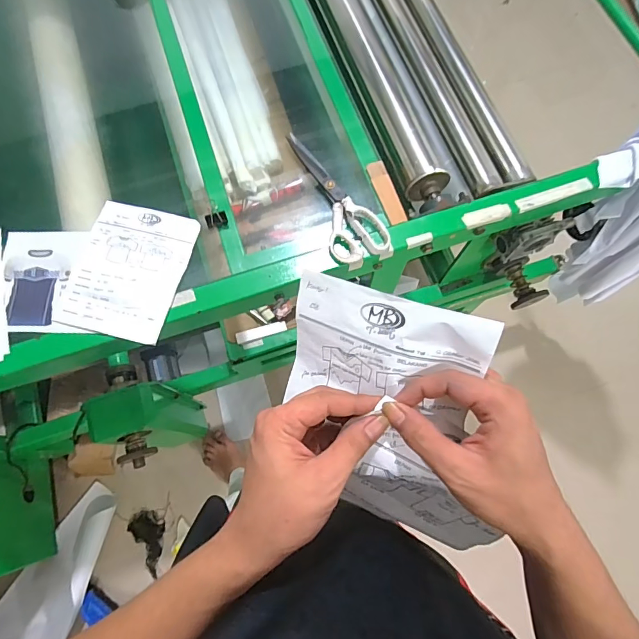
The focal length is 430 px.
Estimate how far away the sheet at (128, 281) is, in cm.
64.2
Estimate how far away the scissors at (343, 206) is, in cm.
64.8
